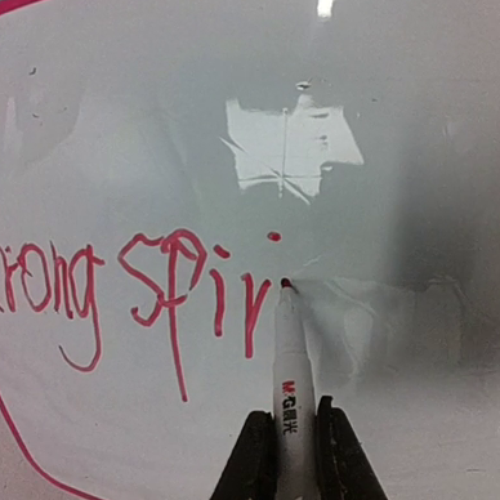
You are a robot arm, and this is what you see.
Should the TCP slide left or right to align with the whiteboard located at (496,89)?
right
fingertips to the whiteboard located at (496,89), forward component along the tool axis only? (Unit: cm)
5.6 centimeters
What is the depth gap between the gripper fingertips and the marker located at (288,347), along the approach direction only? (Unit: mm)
51 millimeters
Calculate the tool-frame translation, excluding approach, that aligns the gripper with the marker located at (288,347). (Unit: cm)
0.4 centimeters left; 2.4 centimeters down
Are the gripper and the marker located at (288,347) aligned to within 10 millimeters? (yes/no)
no
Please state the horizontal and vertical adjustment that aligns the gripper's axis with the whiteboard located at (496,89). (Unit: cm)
5.6 centimeters right; 6.6 centimeters up
